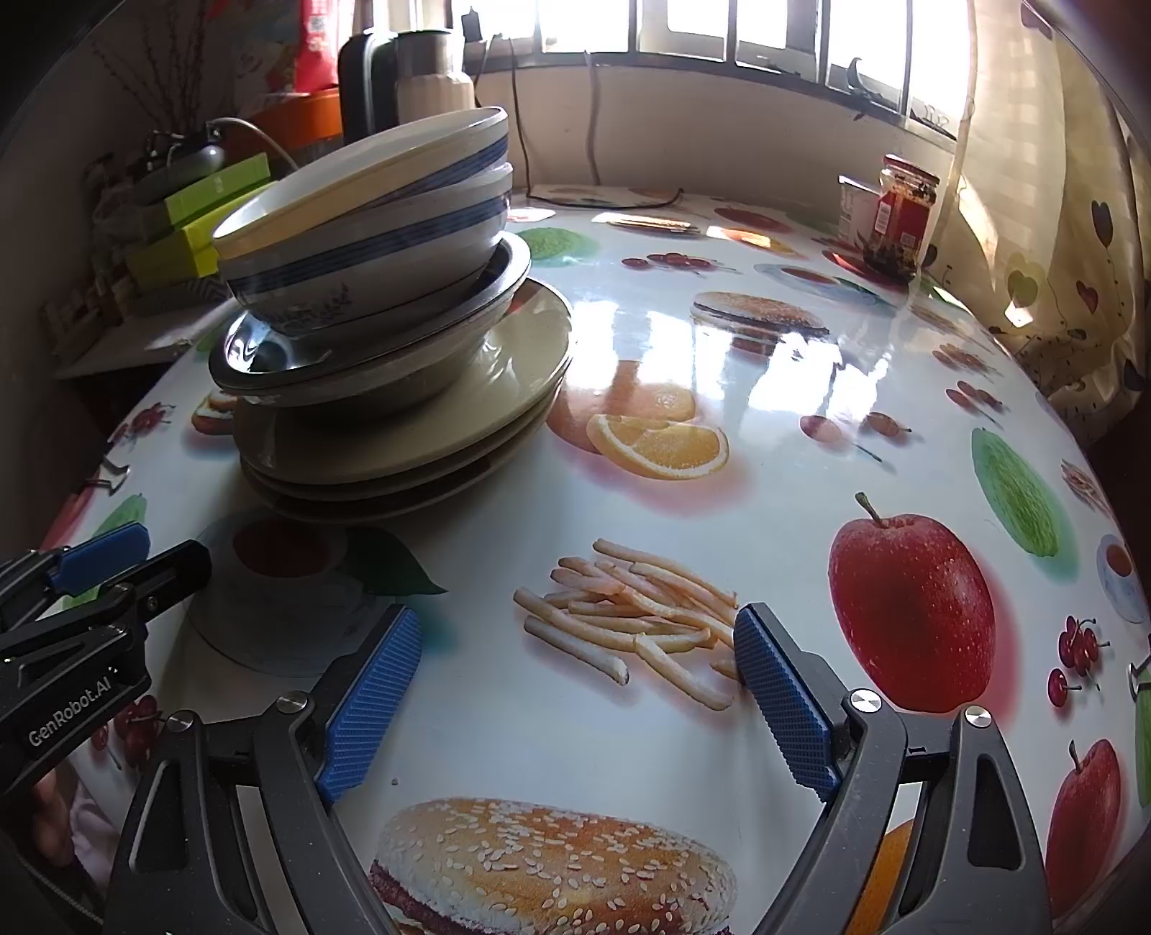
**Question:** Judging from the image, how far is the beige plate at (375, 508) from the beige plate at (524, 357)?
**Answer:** 7.5cm.

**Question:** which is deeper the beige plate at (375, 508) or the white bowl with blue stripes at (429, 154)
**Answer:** The beige plate.

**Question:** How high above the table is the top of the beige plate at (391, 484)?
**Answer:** 2.5cm.

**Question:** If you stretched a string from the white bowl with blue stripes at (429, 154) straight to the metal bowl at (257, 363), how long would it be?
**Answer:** 9.8cm.

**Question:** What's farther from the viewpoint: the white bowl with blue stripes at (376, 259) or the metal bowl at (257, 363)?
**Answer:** The metal bowl.

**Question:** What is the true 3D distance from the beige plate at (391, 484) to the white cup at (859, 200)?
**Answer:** 54.9cm.

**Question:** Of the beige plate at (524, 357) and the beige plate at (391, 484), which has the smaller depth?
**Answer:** The beige plate at (391, 484).

